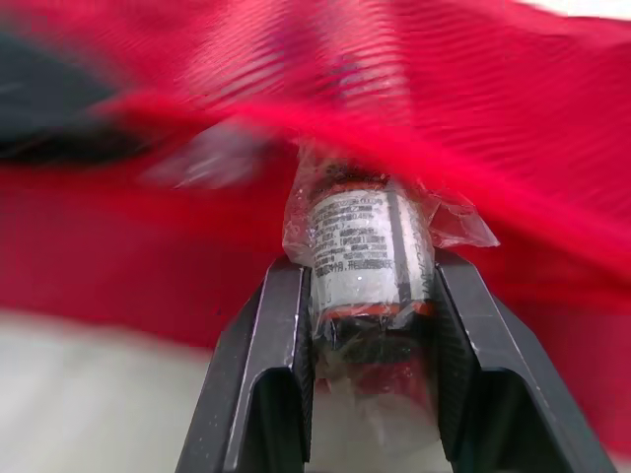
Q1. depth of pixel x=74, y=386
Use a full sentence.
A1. Seen from the camera, pixel x=74, y=386 lies at a depth of 97 millimetres.

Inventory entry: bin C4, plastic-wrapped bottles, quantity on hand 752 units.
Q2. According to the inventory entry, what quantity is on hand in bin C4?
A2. The quantity on hand in bin C4 is 752 units.

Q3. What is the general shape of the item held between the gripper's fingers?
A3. It is roughly cylindrical.

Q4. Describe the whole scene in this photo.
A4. A two-fingered black gripper is holding a small dark bottle with a white printed label, wrapped in clear plastic. Behind it is a blurry bright red fabric or mesh item with a dark object at the left. The surface below looks pale.

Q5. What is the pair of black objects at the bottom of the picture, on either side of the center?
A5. Gripper fingers

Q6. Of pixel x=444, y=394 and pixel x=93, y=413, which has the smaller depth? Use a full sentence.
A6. Depth-wise, of pixel x=444, y=394 and pixel x=93, y=413, the nearer is pixel x=444, y=394.

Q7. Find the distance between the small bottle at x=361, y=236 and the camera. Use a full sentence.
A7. The estimated depth of the small bottle at x=361, y=236 from the camera is 71 millimetres.

